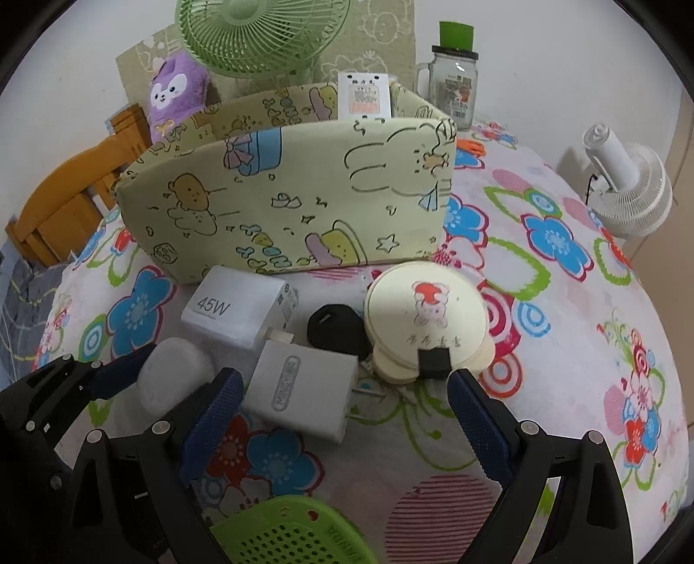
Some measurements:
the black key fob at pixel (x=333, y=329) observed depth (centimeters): 14.8
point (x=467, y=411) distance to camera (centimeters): 8.9
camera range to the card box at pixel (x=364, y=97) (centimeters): 17.3
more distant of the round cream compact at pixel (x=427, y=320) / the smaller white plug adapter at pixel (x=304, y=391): round cream compact
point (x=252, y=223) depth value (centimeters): 13.5
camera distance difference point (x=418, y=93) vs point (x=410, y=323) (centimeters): 25.6
